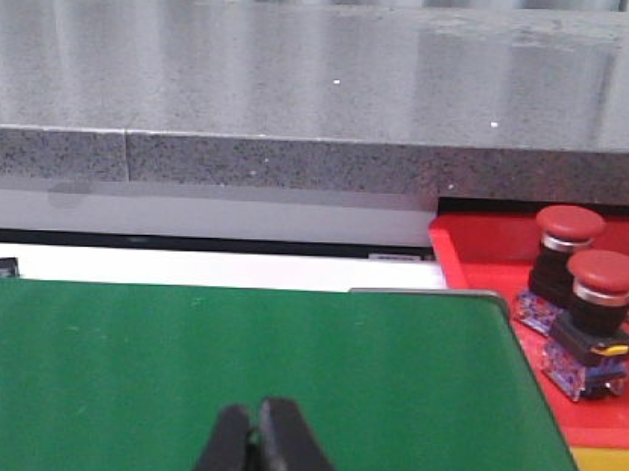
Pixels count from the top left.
When the red tray @ <485, 253> and the spot at pixel <428, 449> are compared by camera distance, the farther is the red tray @ <485, 253>.
The spot at pixel <55, 214> appears at a camera distance of 56 cm.
From the red tray @ <485, 253> to the spot at pixel <428, 449> it is 30 cm.
The spot at pixel <488, 270> has a depth from the camera of 55 cm.
In camera coordinates, the spot at pixel <88, 297> has a depth of 36 cm.
Seen from the camera, the spot at pixel <250, 147> lies at a depth of 52 cm.
In this image, the depth of the spot at pixel <322, 111> is roughly 57 cm.
In this image, the depth of the spot at pixel <78, 135> is roughly 51 cm.
